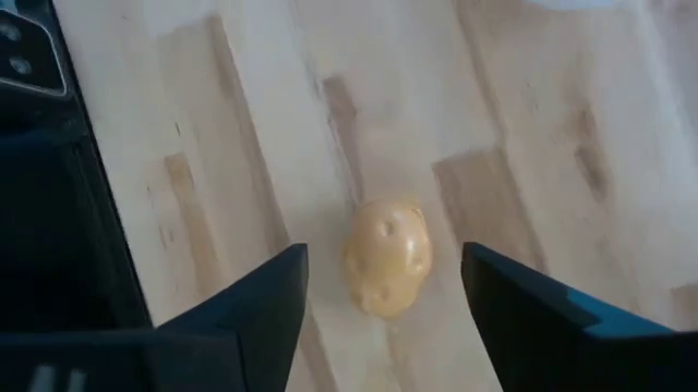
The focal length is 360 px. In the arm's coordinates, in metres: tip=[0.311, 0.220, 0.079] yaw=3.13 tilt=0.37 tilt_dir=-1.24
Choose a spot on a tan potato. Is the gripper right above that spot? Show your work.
Tan potato: at (387, 256)
Going straight down, the gripper lands at: (392, 235)
Offset right in the picture ≈ -0.002 m
Offset up in the picture ≈ -0.010 m
Picture right, in the arm's axes = (cos(yaw), sin(yaw)) = (cos(3.13), sin(3.13)) = (-1.000, 0.012)
Picture up, in the arm's axes = (-sin(yaw), cos(yaw)) = (-0.012, -1.000)
Move = offset right · picture right + offset up · picture up = -0.002 · (-1.000, 0.012) + (-0.010) · (-0.012, -1.000) = (0.002, 0.010) m
Target = tip + move = (0.311, 0.220) + (0.002, 0.010) = (0.313, 0.230) m
Distance to move = √(0.002² + 0.010²) = 0.010 m
Lined up (within 0.02 m)? 0.010 < 0.02, so yes
